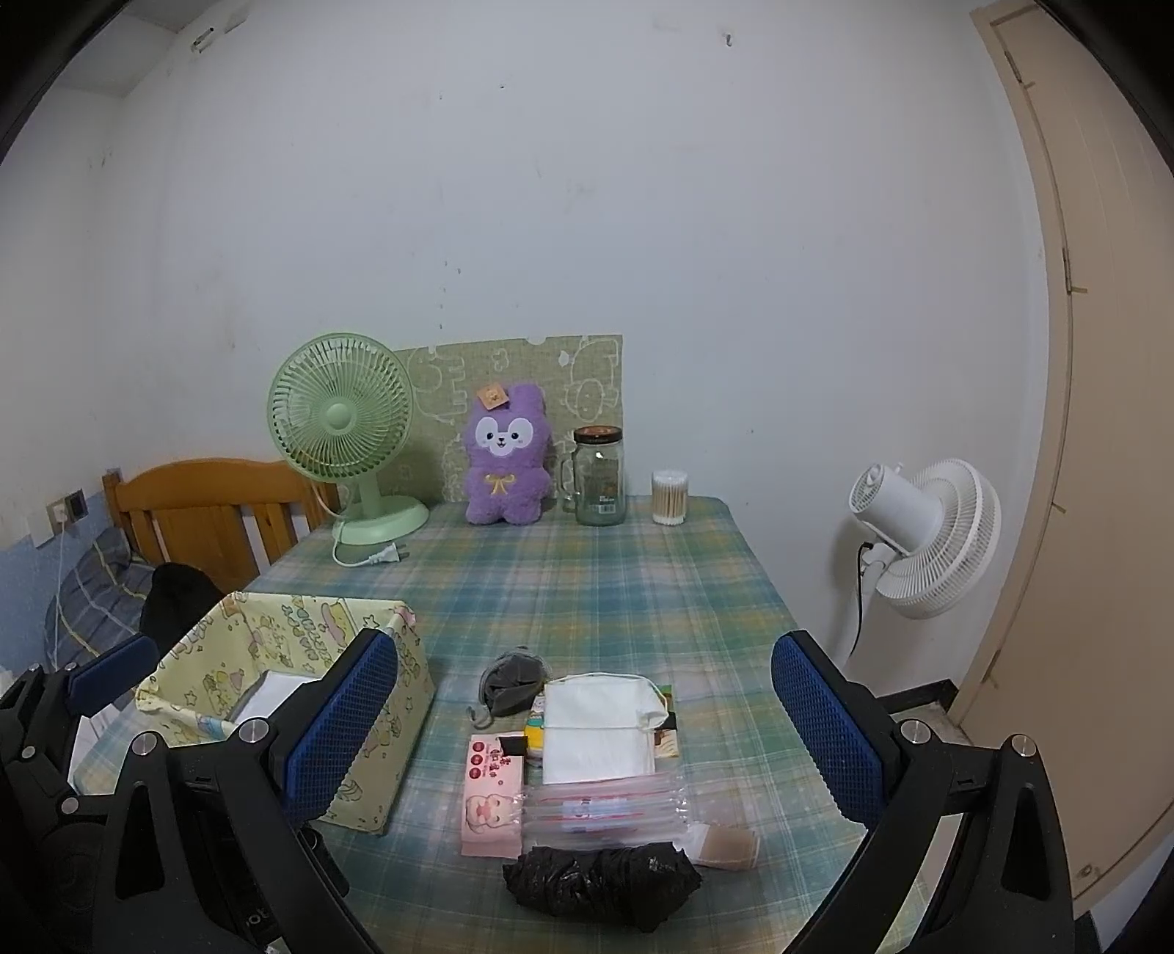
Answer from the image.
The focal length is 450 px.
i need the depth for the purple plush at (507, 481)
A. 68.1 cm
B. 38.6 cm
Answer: A
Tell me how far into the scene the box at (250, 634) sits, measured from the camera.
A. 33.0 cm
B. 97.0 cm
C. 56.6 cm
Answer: A
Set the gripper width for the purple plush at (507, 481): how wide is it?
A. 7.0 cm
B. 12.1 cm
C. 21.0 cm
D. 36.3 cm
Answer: B
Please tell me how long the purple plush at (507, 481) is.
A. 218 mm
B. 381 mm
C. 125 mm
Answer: A
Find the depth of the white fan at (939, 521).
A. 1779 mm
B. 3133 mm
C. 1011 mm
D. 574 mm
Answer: D
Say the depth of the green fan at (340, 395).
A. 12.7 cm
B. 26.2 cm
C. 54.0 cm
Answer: C
